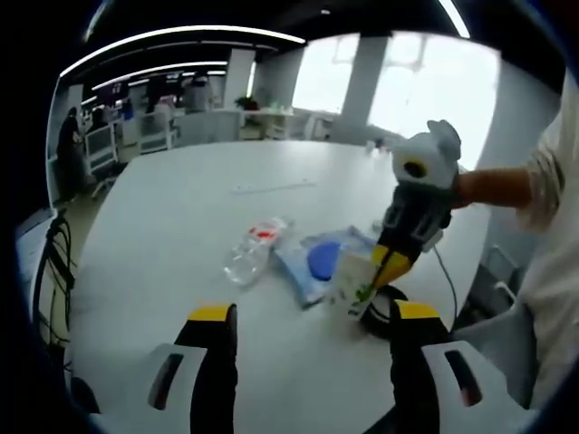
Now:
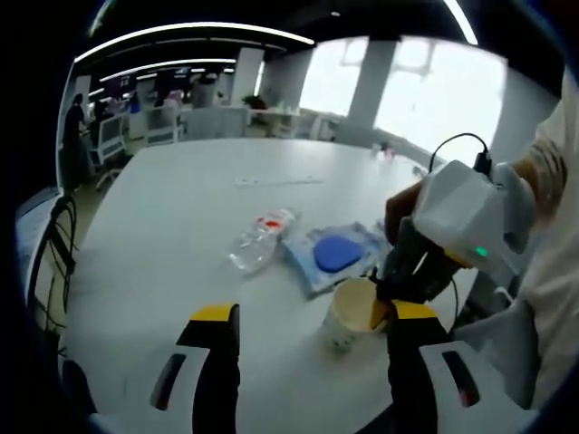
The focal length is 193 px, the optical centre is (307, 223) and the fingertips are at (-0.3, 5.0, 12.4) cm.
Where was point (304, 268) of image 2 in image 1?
[297, 278]
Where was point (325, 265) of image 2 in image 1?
[319, 273]
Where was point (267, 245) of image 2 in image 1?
[260, 256]
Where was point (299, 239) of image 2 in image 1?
[292, 248]
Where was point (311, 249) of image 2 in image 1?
[305, 257]
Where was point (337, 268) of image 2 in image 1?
[331, 276]
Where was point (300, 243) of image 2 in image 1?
[293, 252]
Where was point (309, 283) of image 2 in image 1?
[303, 293]
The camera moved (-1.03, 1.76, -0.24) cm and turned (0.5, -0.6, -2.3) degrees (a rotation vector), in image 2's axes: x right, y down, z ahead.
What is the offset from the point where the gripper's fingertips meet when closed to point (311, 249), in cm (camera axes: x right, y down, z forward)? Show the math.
Match in image 1: (305, 257)
Lens distortion: small
With the camera's turn undone = (305, 257) rotated by (-0.5, 0.6, 2.3) degrees = (306, 259)
Disparity in y = 259 − 249 = 10 px
Pixels from centre = 259 − 223 = 36 px
Depth = (focal length × move down − pixels from centre × move ahead) ÷ disparity = (193 × 1.76 − 36 × (-0.24)) ÷ 10 = (339.68 − (-8.64)) ÷ 10 = 348.32 ÷ 10 = 34.8 cm
Right of the camera ≈ 0.6 cm
Down from the camera ≈ 4.8 cm
From the fingertips = (right, down, depth) − fingertips = (0.6, 4.8, 34.8) − (-0.3, 5.0, 12.4) = (0.9, -0.2, 22.4) cm
Would the fingertips close on that exact spot? no
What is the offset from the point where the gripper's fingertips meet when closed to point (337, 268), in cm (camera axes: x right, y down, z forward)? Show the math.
Match in image 1: (331, 276)
Lens distortion: small
With the camera's turn undone = (331, 276) rotated by (-0.5, 0.6, 2.3) degrees = (331, 279)
Disparity in y = 279 − 268 = 11 px
Pixels from centre = 279 − 223 = 56 px
Depth = (focal length × move down − pixels from centre × move ahead) ÷ disparity = (193 × 1.76 − 56 × (-0.24)) ÷ 11 = (339.68 − (-13.44)) ÷ 11 = 353.12 ÷ 11 = 32.1 cm
Right of the camera ≈ 5.1 cm
Down from the camera ≈ 7.7 cm
From the fingertips = (right, down, depth) − fingertips = (5.1, 7.7, 32.1) − (-0.3, 5.0, 12.4) = (5.4, 2.7, 19.7) cm
Would the fingertips close on that exact spot? no
